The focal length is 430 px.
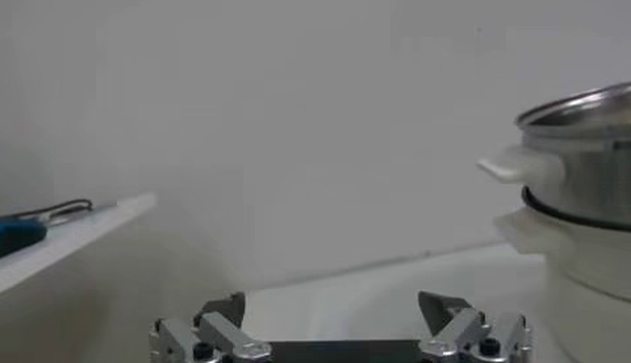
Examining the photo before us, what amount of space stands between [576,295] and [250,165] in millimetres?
492

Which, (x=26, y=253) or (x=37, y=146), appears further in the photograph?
(x=37, y=146)

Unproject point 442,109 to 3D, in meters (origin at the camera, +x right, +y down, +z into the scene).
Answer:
(0.193, -0.109, 0.666)

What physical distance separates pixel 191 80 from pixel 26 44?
278mm

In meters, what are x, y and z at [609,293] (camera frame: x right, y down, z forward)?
(0.221, 0.085, 0.322)

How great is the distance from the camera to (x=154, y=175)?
0.721 meters

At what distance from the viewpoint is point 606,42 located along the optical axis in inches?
24.80

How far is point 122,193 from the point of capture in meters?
0.730

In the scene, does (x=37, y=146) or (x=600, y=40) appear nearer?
(x=600, y=40)

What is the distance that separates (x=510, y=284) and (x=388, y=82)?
0.335 meters

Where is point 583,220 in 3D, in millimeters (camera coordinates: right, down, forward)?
(198, 29, 320)

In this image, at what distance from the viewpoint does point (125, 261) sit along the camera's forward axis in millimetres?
756

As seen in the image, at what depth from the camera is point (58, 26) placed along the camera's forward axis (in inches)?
27.01

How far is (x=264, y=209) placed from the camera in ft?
2.354

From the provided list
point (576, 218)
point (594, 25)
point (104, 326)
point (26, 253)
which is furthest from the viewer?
point (104, 326)

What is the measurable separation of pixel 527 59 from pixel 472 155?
6.23 inches

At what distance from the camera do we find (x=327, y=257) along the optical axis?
2.377 feet

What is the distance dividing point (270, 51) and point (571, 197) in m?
0.481

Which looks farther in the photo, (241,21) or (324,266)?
(324,266)

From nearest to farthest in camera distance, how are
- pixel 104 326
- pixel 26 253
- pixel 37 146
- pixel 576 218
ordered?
pixel 576 218 < pixel 26 253 < pixel 37 146 < pixel 104 326

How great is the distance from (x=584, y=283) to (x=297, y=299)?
0.413 m

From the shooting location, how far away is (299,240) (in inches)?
28.45

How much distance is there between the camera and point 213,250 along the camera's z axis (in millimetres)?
739
